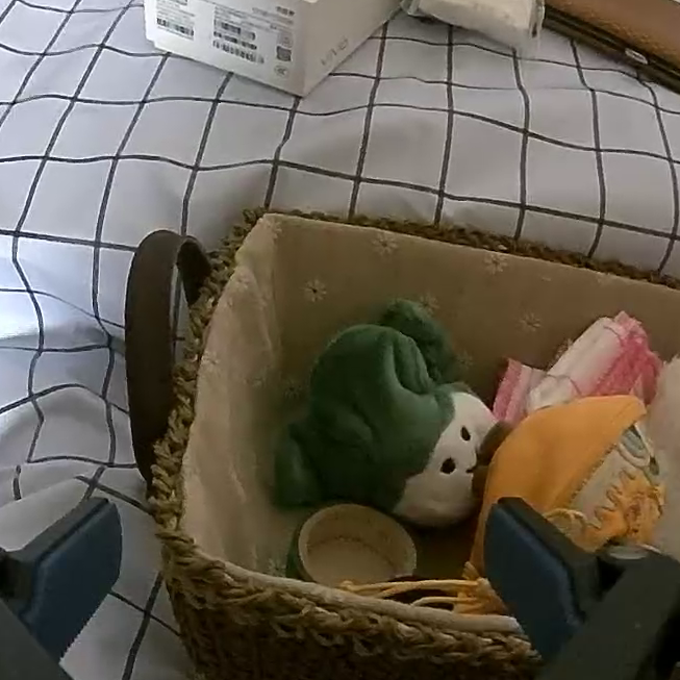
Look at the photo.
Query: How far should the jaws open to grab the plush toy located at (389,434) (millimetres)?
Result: approximately 70 millimetres
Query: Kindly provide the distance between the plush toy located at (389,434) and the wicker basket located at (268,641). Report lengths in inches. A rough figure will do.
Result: approximately 4 inches
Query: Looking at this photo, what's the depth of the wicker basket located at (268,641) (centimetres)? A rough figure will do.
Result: approximately 17 centimetres
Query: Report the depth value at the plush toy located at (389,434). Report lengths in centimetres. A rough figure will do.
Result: approximately 27 centimetres
